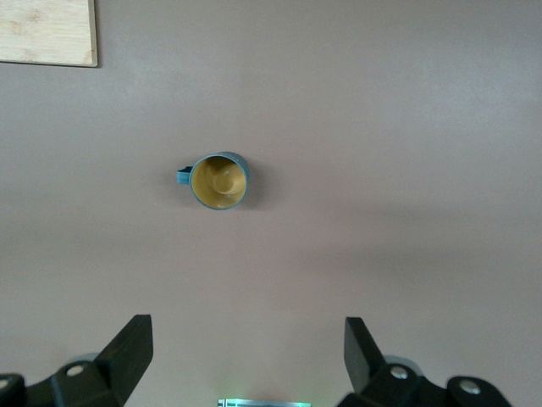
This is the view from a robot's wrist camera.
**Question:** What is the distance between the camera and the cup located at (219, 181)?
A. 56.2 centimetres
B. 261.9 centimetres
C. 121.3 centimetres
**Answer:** A. 56.2 centimetres

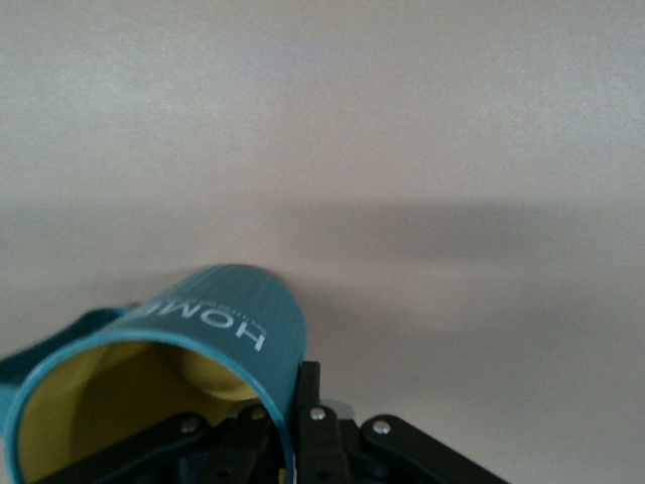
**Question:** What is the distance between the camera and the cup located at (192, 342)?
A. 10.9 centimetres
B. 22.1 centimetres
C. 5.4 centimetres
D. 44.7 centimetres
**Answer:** A. 10.9 centimetres

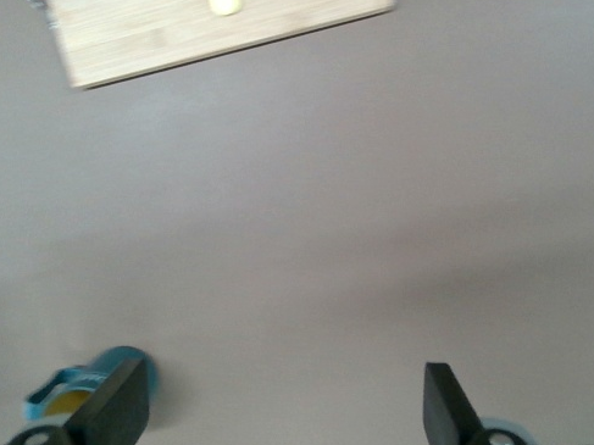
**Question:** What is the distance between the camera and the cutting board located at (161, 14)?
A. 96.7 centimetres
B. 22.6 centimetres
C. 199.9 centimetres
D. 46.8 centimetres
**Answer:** D. 46.8 centimetres

